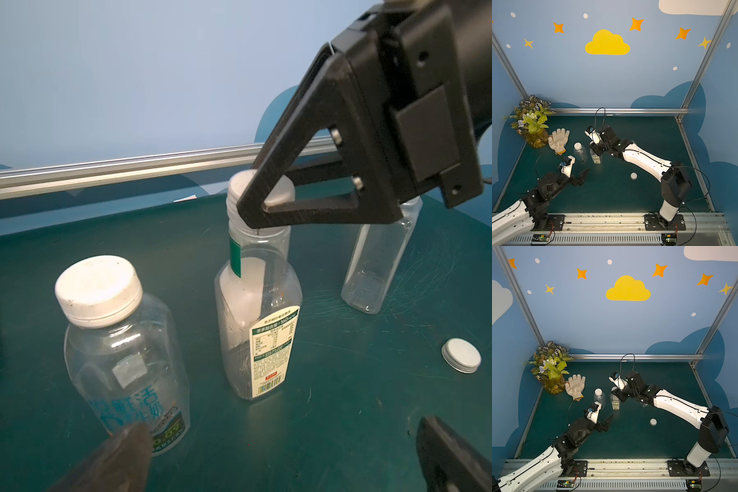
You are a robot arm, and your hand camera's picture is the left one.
To bring the fingertips to the white cap at x=99, y=290, the gripper must move 89 mm left, 19 mm up and 52 mm forward.
To center on the round bottle at x=125, y=366, the arm must translate left.
Along where the gripper points, the separation between its tips and the round bottle at x=125, y=366 is 49 mm.
